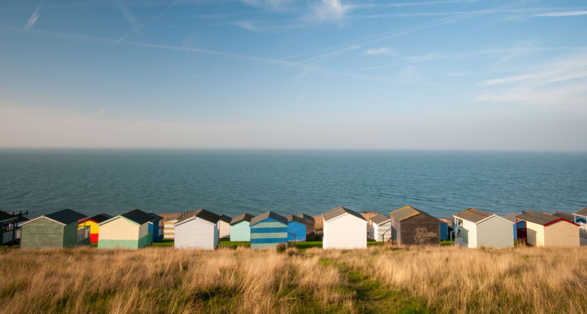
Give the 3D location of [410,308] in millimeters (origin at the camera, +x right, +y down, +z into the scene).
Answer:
(2559, 3318, 6359)

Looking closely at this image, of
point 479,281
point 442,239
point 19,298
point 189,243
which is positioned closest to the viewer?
point 19,298

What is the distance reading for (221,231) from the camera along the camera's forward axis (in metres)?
31.5

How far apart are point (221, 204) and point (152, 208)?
1341cm

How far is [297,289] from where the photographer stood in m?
7.28

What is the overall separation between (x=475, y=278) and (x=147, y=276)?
9.01 meters

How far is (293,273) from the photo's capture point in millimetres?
8953

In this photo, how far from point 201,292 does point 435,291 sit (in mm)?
5685

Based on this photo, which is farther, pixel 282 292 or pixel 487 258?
pixel 487 258

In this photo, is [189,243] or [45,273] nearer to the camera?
[45,273]

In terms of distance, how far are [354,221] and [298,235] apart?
7156 millimetres

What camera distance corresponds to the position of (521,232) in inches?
1089

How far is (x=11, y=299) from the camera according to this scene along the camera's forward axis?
633 centimetres

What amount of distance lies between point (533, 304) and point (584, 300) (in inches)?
50.9

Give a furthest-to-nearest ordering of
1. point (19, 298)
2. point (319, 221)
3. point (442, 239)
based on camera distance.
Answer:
point (319, 221) > point (442, 239) > point (19, 298)

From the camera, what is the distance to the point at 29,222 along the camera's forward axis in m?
22.8

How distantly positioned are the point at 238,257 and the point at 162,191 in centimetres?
6964

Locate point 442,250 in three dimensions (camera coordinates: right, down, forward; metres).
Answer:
(11.03, 6.90, 21.55)

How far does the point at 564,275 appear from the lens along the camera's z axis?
26.1ft

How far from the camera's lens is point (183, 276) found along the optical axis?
834 centimetres

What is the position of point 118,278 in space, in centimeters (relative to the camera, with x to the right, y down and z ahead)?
(-462, 321, 771)

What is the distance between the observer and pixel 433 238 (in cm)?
2581

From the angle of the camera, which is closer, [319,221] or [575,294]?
[575,294]
